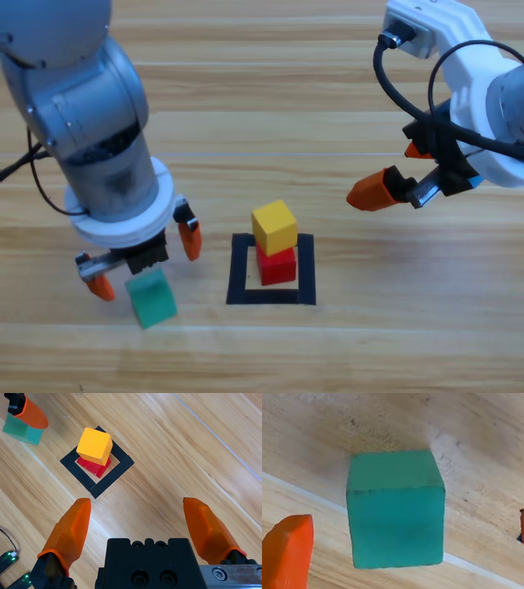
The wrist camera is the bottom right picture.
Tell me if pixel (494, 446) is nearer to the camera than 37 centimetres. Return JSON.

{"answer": true}

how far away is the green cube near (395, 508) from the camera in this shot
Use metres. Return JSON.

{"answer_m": 0.145}

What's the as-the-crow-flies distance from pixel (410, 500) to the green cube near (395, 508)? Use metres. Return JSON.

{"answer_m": 0.007}

